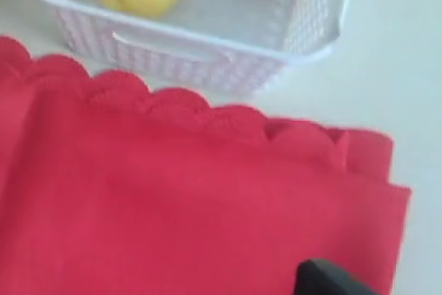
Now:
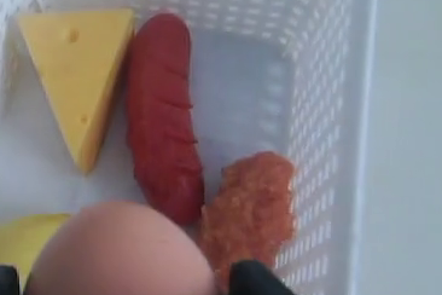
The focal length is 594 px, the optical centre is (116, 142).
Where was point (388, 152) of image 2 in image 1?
out of view
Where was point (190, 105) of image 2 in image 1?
out of view
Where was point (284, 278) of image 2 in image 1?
out of view
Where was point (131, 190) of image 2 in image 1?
out of view
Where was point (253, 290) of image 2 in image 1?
on the gripper
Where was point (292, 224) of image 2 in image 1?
out of view
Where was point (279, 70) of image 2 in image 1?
out of view
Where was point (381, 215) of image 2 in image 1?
out of view
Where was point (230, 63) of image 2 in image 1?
out of view
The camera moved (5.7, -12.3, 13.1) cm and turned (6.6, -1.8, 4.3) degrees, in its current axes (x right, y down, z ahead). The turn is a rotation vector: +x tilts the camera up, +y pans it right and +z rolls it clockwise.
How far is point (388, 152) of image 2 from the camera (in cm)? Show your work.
In image 1: out of view, so can't triangulate
Estimated depth ≈ 25.4 cm
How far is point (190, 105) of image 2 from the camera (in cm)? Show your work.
In image 1: out of view, so can't triangulate
Estimated depth ≈ 24.8 cm
